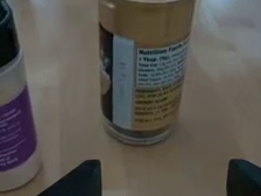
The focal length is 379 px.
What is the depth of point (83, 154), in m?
0.268
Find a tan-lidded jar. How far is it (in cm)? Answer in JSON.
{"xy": [148, 51], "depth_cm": 22.4}
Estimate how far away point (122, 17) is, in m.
0.213
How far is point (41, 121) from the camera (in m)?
0.291
